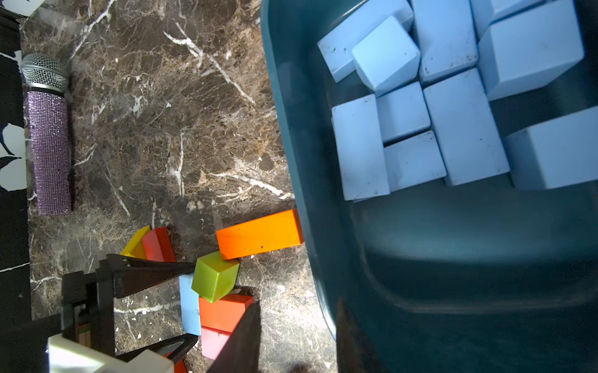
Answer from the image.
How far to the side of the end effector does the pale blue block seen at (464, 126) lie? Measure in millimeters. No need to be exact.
Right 100 mm
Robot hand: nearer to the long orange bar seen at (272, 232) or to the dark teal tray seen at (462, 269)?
The long orange bar
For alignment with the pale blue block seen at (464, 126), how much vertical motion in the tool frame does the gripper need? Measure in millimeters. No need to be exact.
Up 65 mm
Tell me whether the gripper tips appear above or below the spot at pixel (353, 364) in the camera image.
Above
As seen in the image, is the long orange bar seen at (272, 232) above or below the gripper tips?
Above
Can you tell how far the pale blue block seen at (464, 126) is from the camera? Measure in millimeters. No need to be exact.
126 mm
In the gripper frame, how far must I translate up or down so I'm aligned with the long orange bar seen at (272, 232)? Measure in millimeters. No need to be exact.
Down 24 mm
